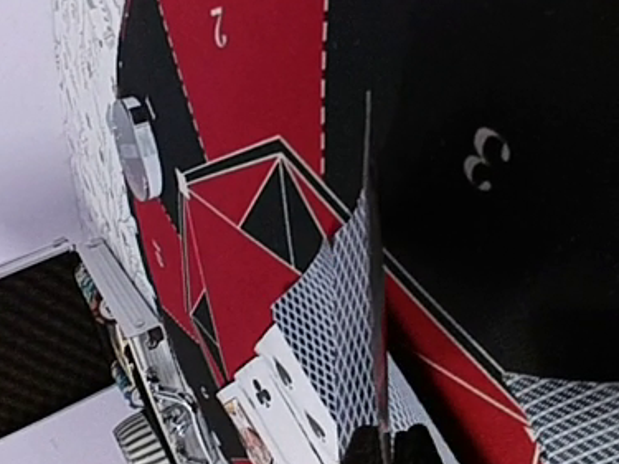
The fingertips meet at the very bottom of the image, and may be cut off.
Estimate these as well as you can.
1. What advance is still needed to bring the fingertips level with the face-up card located at x=312, y=416?
[a] 178 mm
[b] 264 mm
[c] 120 mm
[d] 81 mm
d
2. In the photo, does the face-up card located at x=312, y=416 appear to the left of the hand?
[a] No
[b] Yes
b
